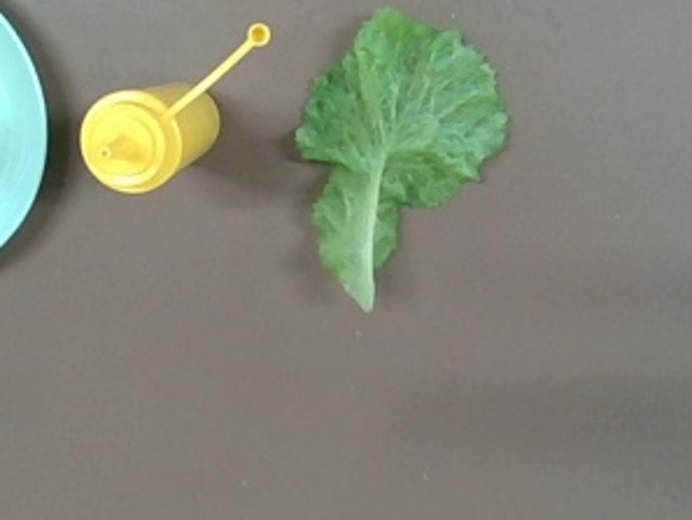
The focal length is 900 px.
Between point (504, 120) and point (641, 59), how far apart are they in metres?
0.09

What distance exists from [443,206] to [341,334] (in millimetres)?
105

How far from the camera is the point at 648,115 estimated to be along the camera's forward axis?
55.3cm

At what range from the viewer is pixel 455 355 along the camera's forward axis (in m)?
0.59

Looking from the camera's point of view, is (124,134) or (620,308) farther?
(620,308)

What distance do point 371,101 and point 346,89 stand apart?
0.02 metres

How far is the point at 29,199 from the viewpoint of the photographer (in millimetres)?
537

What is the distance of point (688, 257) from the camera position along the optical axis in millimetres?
573

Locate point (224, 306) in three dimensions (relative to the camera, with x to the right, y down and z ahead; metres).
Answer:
(-0.078, 0.030, 0.577)

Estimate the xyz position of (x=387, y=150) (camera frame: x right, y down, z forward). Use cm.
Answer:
(2.4, -6.4, 53.4)

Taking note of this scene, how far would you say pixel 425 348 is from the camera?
0.58 meters

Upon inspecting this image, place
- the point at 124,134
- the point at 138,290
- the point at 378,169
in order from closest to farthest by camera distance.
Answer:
the point at 124,134, the point at 378,169, the point at 138,290

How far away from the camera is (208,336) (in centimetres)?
58.1

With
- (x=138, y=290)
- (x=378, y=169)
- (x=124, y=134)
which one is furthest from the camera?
(x=138, y=290)

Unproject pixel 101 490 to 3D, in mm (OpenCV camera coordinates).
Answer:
(-166, 157, 605)

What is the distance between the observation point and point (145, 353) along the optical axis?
1.914ft

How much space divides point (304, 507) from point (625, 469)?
0.22 metres

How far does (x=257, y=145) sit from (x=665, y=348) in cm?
29.0

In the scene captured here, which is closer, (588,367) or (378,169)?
(378,169)

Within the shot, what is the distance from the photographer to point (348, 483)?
0.60m

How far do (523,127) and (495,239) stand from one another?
0.07 meters

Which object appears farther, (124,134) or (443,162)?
(443,162)

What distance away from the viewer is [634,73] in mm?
547
